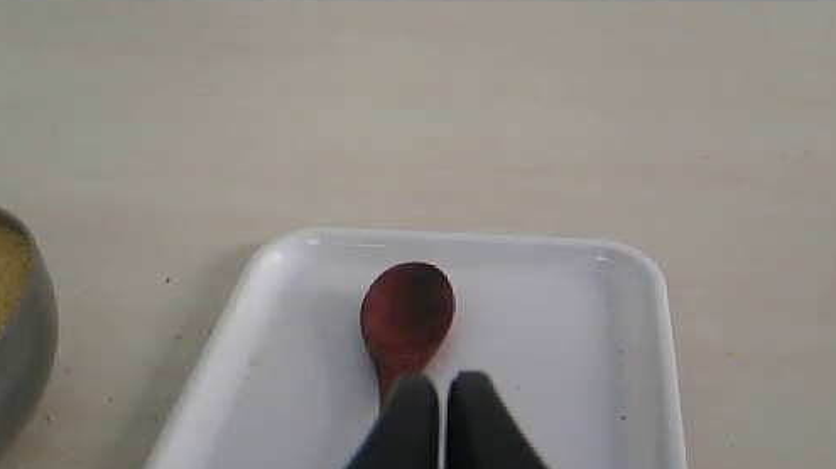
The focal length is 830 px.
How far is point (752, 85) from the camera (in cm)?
56.2
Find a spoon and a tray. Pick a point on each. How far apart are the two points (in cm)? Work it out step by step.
Spoon: at (409, 304), depth ≈ 37.5 cm
Tray: at (563, 319), depth ≈ 38.9 cm
Offset across the image ≈ 7.2 cm
Depth offset = 38.9 - 37.5 = 1.4 cm
Total distance = √(offset across the image² + depth offset²) = √(7.2² + 1.4²) = 7.3 cm
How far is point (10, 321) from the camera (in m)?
0.293
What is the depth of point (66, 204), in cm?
47.5
